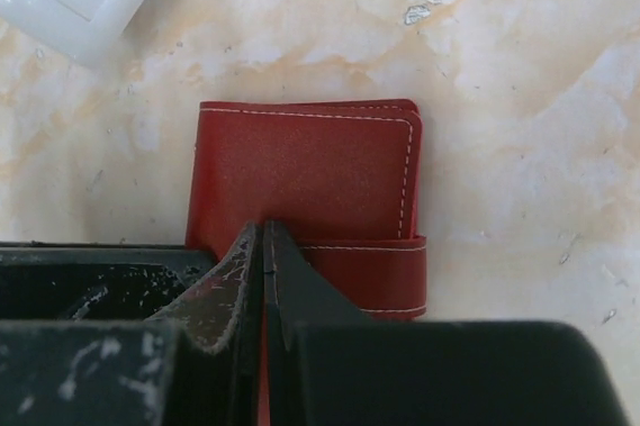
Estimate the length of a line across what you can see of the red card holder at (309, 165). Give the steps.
Actual size ≈ 7.2 cm
Edge pixels: (189, 209), (415, 209)
Size in the image = 415 - 189 = 226 px
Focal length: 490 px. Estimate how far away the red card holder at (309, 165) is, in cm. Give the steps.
Distance from the camera = focal length * actual size / size in the image = 490 * 7.2 / 226 = 15.6 cm
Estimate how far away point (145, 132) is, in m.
0.191
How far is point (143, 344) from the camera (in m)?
0.033
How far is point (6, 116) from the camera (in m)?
0.223
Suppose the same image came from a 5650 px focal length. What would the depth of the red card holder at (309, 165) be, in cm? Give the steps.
Distance from the camera = focal length * actual size / size in the image = 5650 * 7.2 / 226 = 180.0 cm
